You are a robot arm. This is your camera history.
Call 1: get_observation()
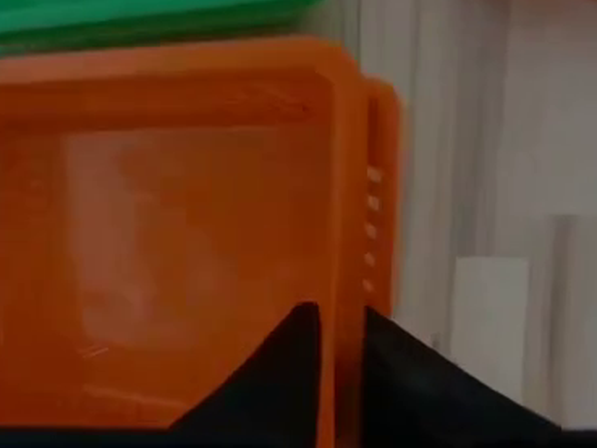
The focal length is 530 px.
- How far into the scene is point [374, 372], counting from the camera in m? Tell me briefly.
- Approximately 0.082m.
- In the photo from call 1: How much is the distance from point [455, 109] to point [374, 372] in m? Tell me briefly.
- I get 0.251m.
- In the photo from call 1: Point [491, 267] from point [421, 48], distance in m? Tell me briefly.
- They're about 0.134m apart.
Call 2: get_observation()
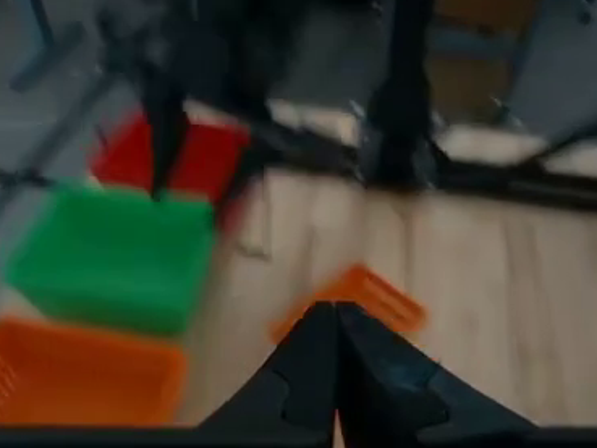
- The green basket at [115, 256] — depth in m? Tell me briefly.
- About 0.498m.
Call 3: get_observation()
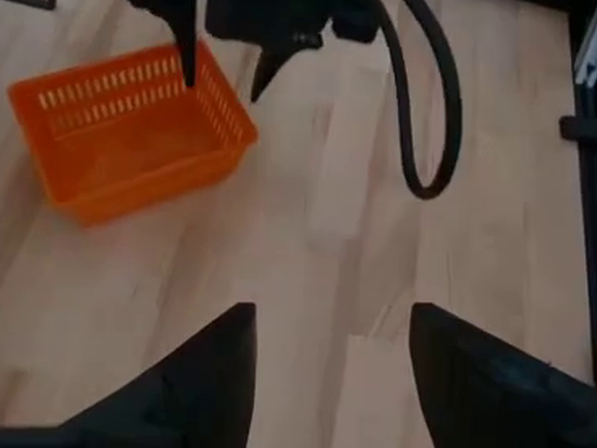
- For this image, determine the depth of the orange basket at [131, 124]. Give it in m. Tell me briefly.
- I'd say 0.445m.
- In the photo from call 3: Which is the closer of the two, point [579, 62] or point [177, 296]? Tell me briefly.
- Point [177, 296] is the nearer one.
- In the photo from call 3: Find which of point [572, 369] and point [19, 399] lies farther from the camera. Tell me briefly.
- Point [572, 369] is farther.
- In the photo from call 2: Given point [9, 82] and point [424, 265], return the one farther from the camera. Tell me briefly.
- Point [9, 82].
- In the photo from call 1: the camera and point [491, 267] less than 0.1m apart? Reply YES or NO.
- NO
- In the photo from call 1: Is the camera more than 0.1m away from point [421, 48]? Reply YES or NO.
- YES
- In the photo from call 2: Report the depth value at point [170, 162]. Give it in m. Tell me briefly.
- The camera is 0.388m from point [170, 162].
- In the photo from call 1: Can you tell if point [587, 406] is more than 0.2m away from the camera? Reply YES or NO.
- YES
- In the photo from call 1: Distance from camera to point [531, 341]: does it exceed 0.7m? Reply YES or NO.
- NO
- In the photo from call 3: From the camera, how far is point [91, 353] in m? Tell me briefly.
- Around 0.356m.
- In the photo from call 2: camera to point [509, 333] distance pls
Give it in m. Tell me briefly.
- I'd estimate 0.639m.
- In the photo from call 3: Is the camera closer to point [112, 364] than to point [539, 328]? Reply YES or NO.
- YES
